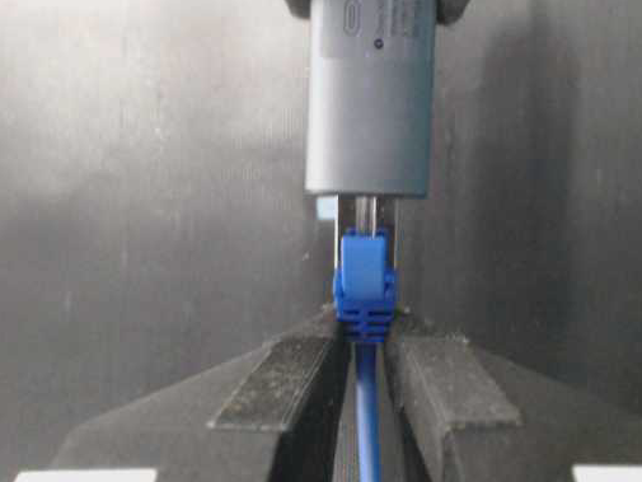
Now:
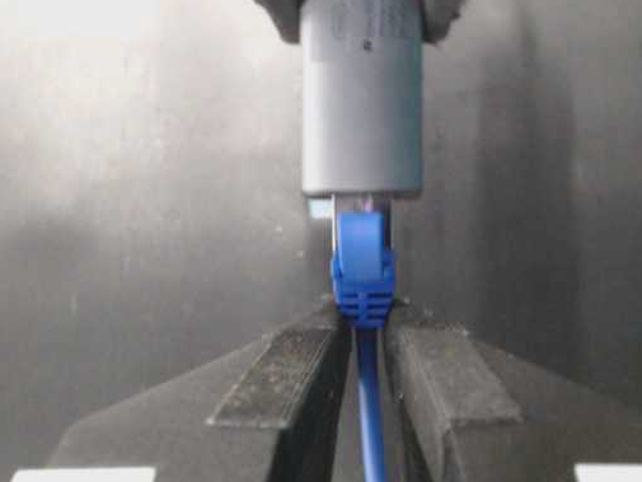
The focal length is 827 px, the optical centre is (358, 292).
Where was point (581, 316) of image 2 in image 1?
[593, 328]
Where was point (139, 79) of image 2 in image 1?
[138, 62]
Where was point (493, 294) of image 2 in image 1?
[504, 303]
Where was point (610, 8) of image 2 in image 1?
[637, 4]
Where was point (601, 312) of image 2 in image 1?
[614, 325]
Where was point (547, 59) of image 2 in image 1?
[568, 56]
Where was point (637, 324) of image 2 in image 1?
out of view
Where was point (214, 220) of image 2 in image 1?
[215, 216]
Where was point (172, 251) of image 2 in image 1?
[171, 247]
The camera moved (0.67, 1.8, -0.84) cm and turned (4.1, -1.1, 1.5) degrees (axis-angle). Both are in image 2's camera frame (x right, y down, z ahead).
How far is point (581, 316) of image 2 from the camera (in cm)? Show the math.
In image 1: (593, 328)
Lens distortion: small
Corrected for the turn = (593, 328) rotated by (-4.1, 1.1, -1.5) degrees = (613, 381)
Shift in y = 381 - 316 = 65 px
Pixels from centre = 381 - 292 = 89 px
Depth = (focal length * move down - pixels from centre * move ahead) / shift = (827 * 1.8 - 89 * (-0.84)) / 65 = (1488.6 - (-74.76)) / 65 = 1563.36 / 65 = 24.1 cm
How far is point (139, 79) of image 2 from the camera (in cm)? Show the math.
In image 1: (138, 62)
Lens distortion: small
Corrected for the turn = (138, 62) rotated by (-4.1, 1.1, -1.5) degrees = (153, 131)
Shift in y = 131 - 79 = 52 px
Pixels from centre = 131 - 292 = -161 px
Depth = (focal length * move down - pixels from centre * move ahead) / shift = (827 * 1.8 - (-161) * (-0.84)) / 52 = (1488.6 - 135.24) / 52 = 1353.36 / 52 = 26.0 cm
